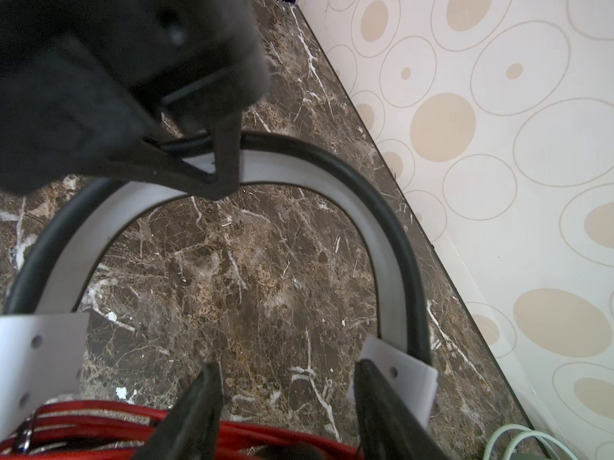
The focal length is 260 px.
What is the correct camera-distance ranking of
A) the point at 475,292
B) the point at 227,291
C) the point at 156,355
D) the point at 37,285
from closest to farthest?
the point at 37,285 < the point at 156,355 < the point at 227,291 < the point at 475,292

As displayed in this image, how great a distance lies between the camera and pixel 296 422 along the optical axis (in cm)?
28.5

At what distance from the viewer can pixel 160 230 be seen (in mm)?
278

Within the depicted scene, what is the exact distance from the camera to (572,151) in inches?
14.01

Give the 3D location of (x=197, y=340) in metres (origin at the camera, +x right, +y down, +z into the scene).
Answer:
(-0.115, 0.108, 0.262)

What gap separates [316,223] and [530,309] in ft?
1.227

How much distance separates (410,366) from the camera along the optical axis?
0.336 ft

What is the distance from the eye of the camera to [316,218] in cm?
38.9

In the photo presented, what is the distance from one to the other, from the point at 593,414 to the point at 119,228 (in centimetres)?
65.8

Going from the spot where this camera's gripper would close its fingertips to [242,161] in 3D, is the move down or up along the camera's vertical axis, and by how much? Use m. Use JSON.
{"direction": "up", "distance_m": 0.078}

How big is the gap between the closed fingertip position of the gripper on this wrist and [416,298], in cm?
5.9

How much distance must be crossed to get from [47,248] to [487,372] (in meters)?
0.576

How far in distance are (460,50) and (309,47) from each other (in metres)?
0.271

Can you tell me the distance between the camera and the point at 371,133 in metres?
0.551

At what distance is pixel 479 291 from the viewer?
496 millimetres

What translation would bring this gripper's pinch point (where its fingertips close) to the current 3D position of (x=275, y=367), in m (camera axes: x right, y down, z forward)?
(-0.029, 0.096, 0.197)

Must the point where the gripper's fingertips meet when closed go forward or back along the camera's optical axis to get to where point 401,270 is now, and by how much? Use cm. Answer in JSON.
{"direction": "forward", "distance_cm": 2.1}

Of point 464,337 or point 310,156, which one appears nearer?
point 310,156

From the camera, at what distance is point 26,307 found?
3.18 inches

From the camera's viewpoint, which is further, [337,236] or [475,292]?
[475,292]

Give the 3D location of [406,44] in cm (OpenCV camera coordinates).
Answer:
(16.9, -30.1, 45.7)

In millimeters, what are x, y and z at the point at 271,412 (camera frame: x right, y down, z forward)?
(-39, 181, 275)

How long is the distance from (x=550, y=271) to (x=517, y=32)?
1.038ft

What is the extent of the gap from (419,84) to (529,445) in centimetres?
58.3

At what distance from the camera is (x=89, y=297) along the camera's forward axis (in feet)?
0.754

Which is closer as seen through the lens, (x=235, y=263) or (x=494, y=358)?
(x=235, y=263)

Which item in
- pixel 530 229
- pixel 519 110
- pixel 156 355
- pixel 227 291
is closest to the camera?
pixel 156 355
